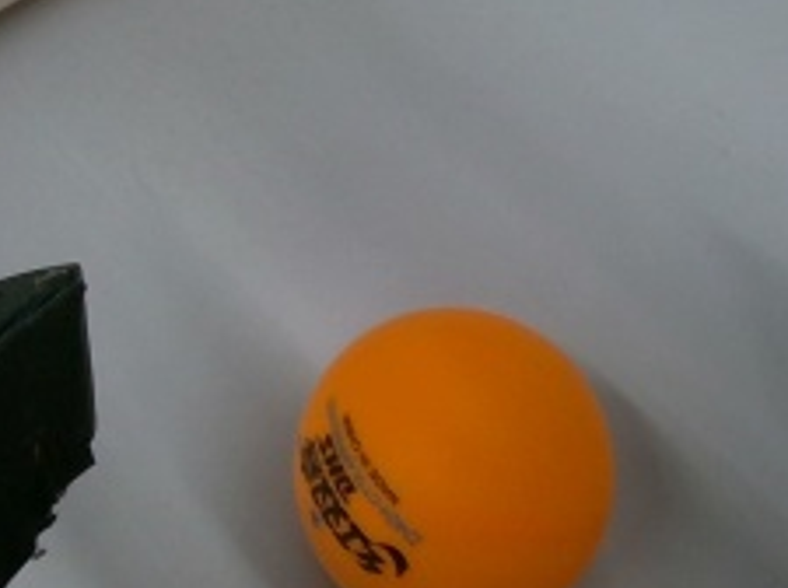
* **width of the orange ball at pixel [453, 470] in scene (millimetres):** 37
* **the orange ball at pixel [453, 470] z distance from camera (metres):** 0.083
